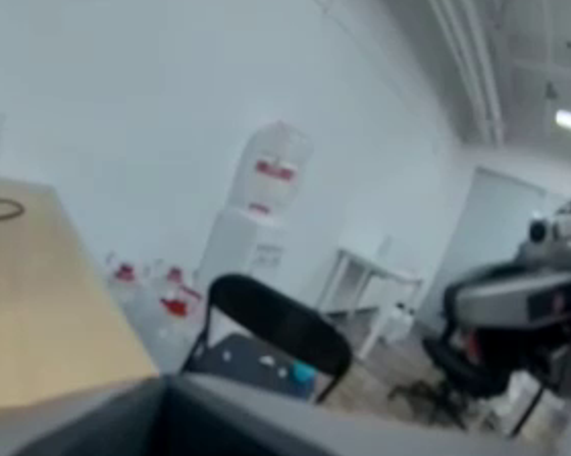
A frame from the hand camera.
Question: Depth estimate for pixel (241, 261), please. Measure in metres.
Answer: 1.471m

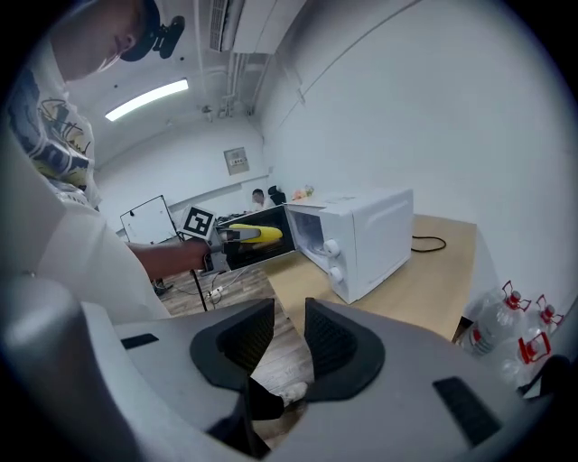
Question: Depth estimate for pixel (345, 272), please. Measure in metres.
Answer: 0.285m

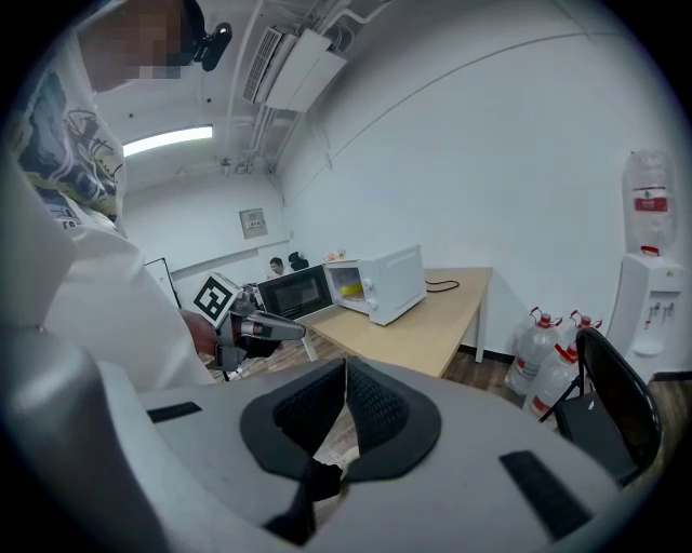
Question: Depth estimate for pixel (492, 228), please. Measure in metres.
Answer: 0.786m

